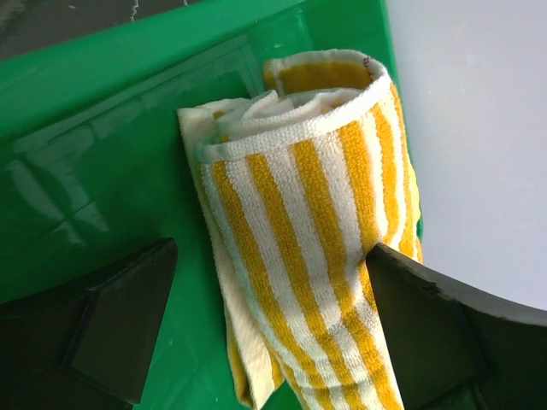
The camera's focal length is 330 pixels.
Input: Need the closer of the orange-and-cream striped towel at (x=299, y=196) and pixel (x=438, y=127) to the camera.
Output: orange-and-cream striped towel at (x=299, y=196)
Input: Pixel (x=416, y=364) is how far from the camera in cm? Leave out the unit.
Output: 10.0
Input: Range to pixel (x=97, y=377) in cm? Leave out the unit.
Output: 8.5
Input: I need to know which is nearer the camera, pixel (x=294, y=275) or pixel (x=505, y=346).
Output: pixel (x=505, y=346)
Input: From the camera, how far is pixel (x=231, y=311) in cm? Leave out the unit.
Output: 16.9
Input: How far from the camera would you say pixel (x=496, y=39) is in cm? Leave out the unit.
Output: 23.4
